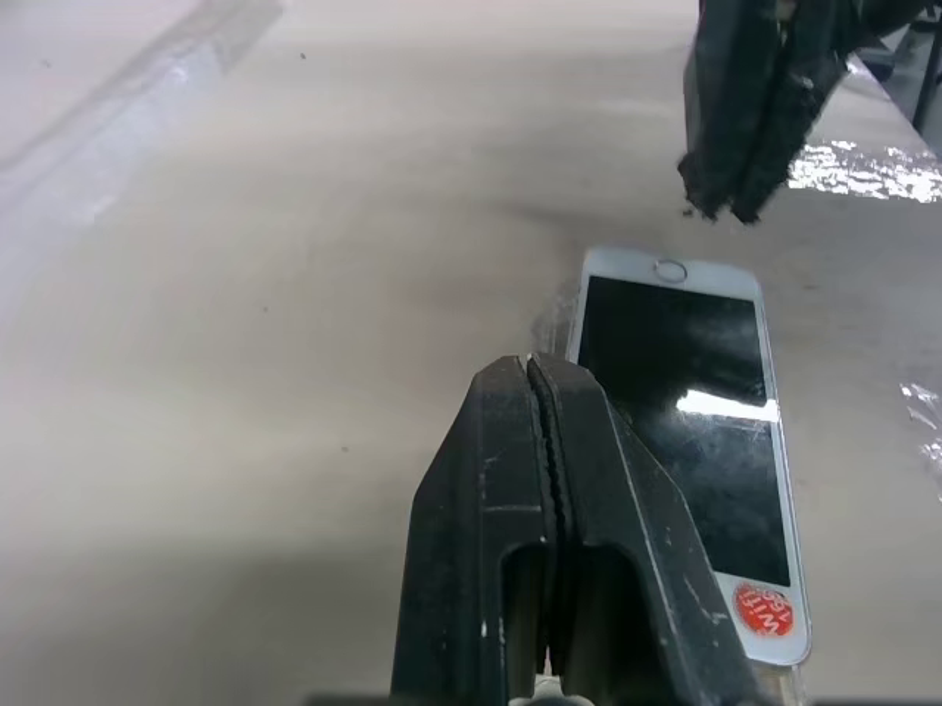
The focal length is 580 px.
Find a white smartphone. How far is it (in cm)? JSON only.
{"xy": [668, 331], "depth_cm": 17.1}
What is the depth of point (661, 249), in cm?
21.1
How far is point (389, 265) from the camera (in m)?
0.20
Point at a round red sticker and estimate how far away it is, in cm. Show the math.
Location: (763, 609)
Endpoints: (738, 610), (792, 610)
Apparent size = 792 − 738 = 54 px
Actual size ≈ 1.1 cm
Depth = focal length × actual size ÷ apparent size = 580 × 1.1 ÷ 54 = 11.8 cm
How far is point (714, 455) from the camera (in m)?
0.14
